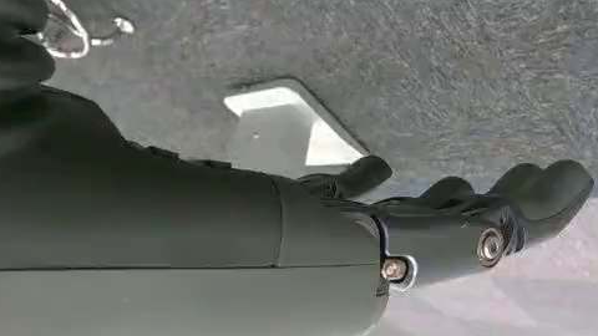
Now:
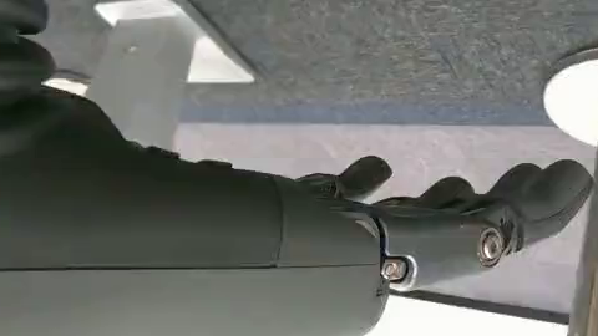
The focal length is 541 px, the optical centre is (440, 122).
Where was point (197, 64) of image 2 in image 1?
[314, 148]
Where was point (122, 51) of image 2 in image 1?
[247, 139]
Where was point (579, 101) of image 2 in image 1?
out of view
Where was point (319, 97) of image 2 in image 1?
[430, 175]
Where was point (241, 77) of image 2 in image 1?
[354, 159]
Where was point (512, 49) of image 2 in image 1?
out of view
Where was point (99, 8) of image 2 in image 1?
[227, 100]
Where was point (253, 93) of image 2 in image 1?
hidden
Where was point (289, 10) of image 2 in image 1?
[401, 91]
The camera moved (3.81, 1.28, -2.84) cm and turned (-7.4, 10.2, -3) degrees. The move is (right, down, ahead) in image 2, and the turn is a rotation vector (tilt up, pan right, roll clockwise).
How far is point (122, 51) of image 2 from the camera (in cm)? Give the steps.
In image 1: (247, 139)
Lens distortion: small
Without the rotation = (247, 139) rotated by (7.4, -10.2, 3) degrees = (129, 53)
Parallax in x = 129 - 122 = 7 px, too small to triangulate
Depth ≈ 115.5 cm
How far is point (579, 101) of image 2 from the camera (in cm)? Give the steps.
In image 1: out of view, so can't triangulate
Depth ≈ 106.8 cm
